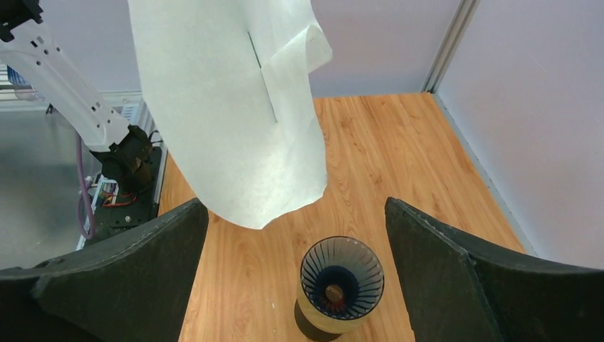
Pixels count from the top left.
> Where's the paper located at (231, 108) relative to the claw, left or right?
left
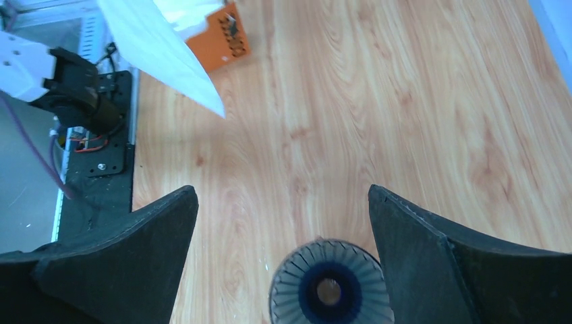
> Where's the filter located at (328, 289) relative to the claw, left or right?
right
